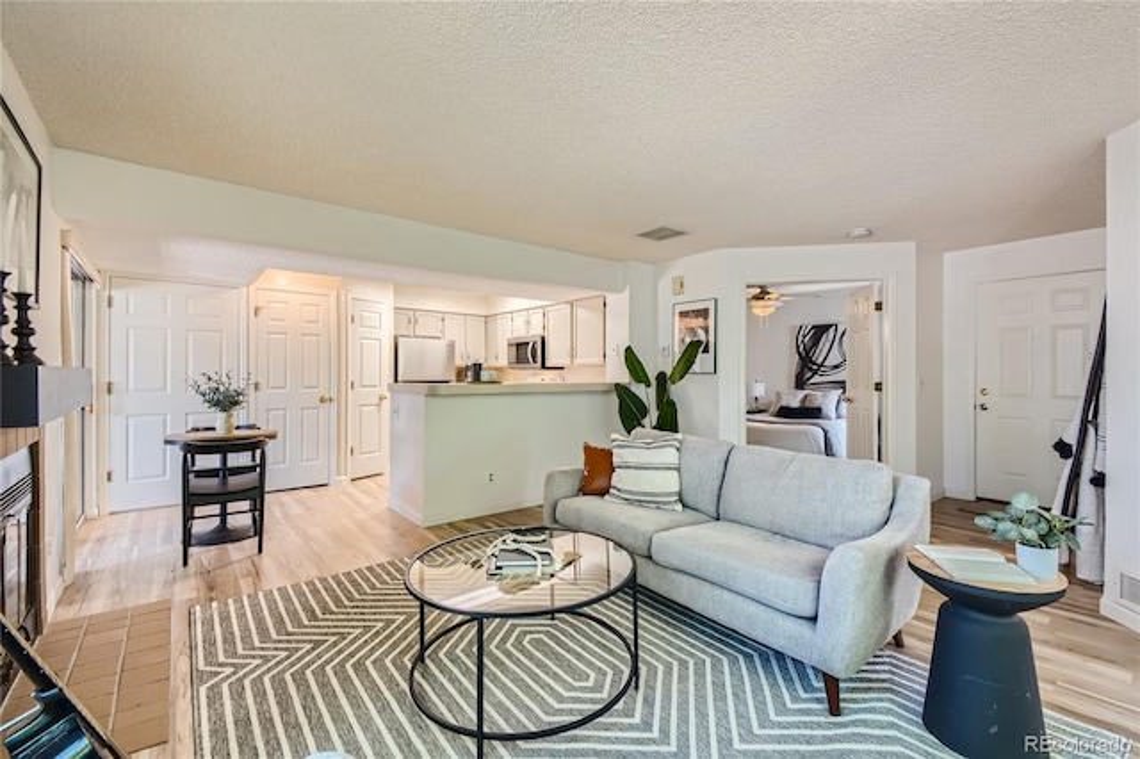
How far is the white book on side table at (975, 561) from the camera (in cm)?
170.3
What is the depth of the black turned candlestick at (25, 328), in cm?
165.1
